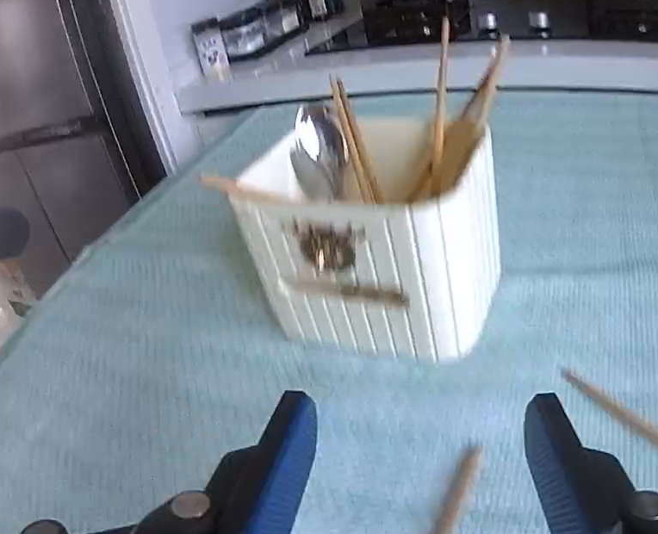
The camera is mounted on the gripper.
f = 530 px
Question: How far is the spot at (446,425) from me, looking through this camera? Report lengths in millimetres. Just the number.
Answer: 314

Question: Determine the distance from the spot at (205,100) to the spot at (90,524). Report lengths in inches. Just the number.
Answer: 32.5

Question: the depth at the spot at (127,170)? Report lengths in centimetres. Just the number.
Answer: 108.3

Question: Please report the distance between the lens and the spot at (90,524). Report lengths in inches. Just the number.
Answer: 12.3

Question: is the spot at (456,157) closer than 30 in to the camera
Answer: yep

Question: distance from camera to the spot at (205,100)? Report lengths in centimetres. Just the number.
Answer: 97.1

